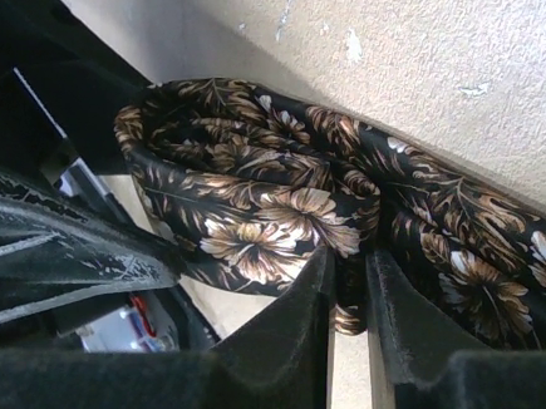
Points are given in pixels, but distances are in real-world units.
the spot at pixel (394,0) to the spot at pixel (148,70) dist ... 167 mm
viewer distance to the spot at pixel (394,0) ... 112 mm
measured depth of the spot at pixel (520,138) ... 98 mm
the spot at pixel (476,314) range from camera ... 114 mm
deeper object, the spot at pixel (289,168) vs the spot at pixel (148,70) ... the spot at pixel (148,70)
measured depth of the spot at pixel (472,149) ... 109 mm
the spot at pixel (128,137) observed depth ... 166 mm
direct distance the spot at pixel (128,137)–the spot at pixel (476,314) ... 109 mm
